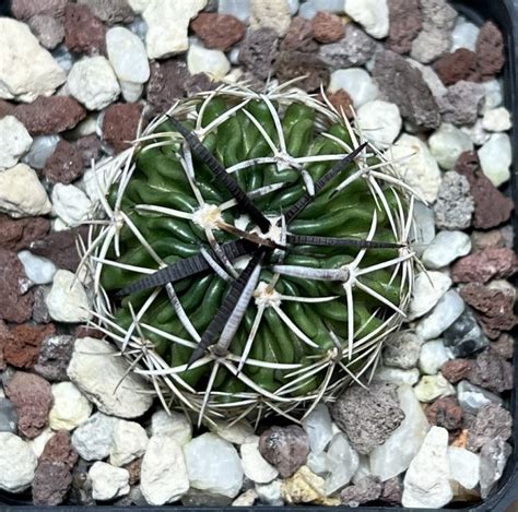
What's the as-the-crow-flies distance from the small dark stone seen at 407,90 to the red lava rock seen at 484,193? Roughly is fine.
approximately 17 mm
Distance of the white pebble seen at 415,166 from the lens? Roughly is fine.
approximately 212 mm
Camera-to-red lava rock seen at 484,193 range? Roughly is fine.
approximately 212 mm
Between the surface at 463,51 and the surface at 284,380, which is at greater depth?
the surface at 463,51
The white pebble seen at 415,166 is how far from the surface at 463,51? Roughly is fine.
approximately 18 mm
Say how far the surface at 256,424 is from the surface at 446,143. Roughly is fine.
approximately 47 mm
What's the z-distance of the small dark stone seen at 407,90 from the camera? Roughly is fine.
approximately 214 mm
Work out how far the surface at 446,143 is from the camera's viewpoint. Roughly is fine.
approximately 215 mm
